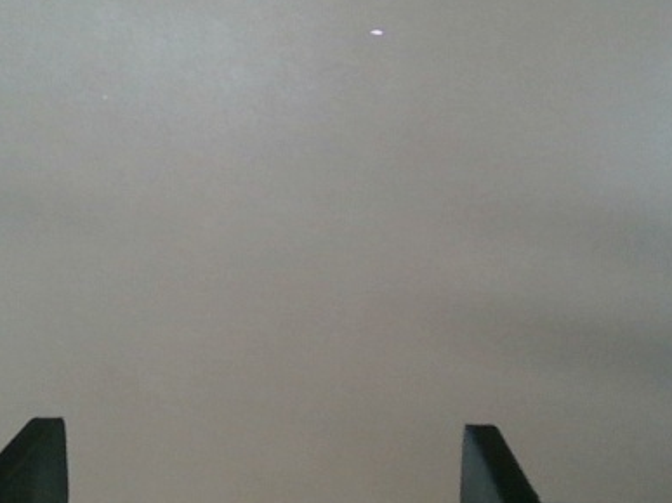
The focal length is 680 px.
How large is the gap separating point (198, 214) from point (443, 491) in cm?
31.5

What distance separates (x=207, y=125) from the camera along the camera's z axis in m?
0.55

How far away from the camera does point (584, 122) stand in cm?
52.5

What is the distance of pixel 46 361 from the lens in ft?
1.99

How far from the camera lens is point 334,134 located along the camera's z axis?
545 millimetres

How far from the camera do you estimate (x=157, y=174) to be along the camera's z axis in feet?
1.85

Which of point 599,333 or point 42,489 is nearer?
point 42,489

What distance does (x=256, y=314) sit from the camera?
1.897ft

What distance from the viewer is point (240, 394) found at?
1.945 feet

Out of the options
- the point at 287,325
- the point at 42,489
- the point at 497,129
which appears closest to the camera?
the point at 42,489

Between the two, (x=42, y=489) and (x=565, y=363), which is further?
(x=565, y=363)

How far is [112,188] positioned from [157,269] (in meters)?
0.08

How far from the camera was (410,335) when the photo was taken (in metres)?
0.57

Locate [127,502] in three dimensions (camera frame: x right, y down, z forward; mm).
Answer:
(-191, 229, 622)

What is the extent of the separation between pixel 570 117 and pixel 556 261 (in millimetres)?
114

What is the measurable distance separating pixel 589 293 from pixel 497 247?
82 millimetres

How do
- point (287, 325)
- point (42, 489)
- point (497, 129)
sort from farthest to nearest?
1. point (287, 325)
2. point (497, 129)
3. point (42, 489)

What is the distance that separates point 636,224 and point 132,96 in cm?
42.2

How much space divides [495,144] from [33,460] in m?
0.46

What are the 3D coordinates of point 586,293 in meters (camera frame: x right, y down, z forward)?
(0.199, 0.033, 0.549)

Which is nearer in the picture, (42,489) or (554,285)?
(42,489)

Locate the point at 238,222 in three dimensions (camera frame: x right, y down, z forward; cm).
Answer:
(-8.2, -2.5, 56.5)

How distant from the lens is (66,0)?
1.786 feet
